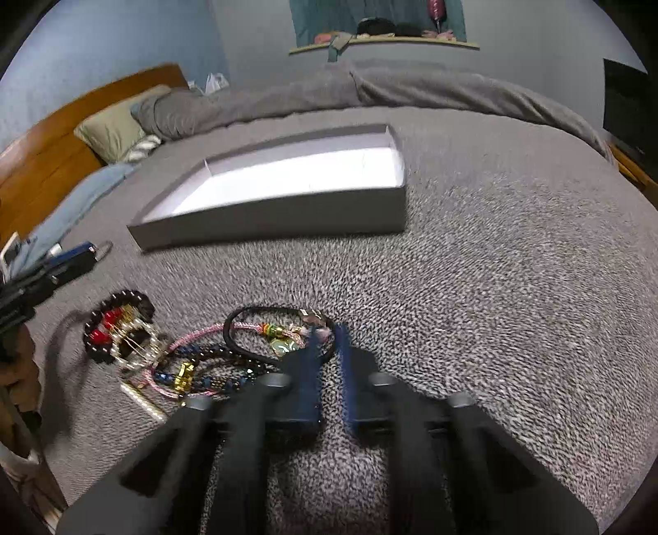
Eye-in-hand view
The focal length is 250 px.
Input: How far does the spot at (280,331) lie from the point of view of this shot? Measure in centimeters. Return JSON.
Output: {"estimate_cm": 12.7}
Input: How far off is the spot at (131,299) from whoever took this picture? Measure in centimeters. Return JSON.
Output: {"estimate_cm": 17.3}
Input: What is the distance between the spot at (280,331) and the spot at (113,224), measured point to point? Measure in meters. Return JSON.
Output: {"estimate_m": 0.466}
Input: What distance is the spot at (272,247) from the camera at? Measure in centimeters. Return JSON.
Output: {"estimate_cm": 18.8}
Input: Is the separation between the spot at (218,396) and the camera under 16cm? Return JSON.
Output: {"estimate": true}
